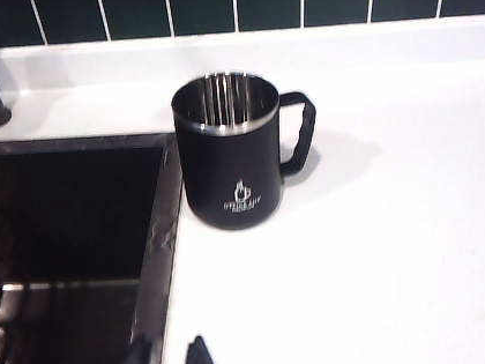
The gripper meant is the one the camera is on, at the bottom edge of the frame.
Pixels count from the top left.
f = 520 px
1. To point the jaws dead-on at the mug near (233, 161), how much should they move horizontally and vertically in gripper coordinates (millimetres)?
It's 12 millimetres to the right and 129 millimetres down.
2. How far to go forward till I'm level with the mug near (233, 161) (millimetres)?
The mug near (233, 161): 269 millimetres.
